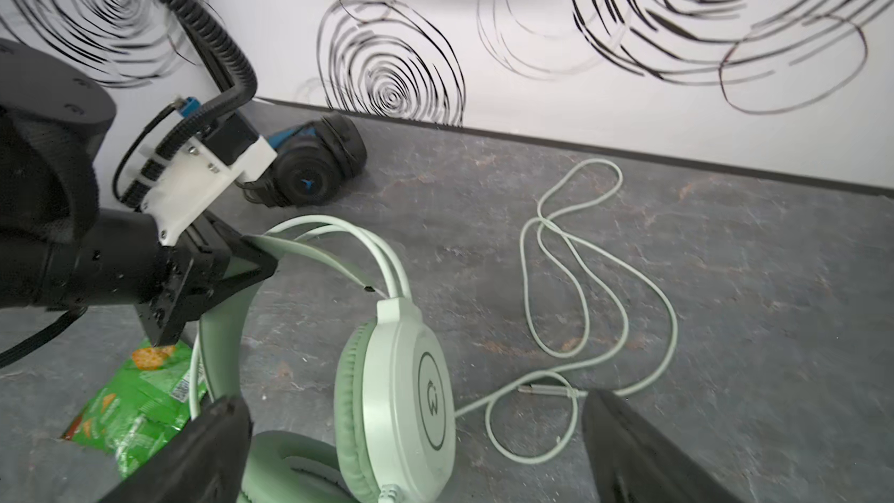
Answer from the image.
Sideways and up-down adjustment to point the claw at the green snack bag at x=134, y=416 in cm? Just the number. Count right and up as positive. (-27.2, -24.2)
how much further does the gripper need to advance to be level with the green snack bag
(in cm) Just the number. 16.6
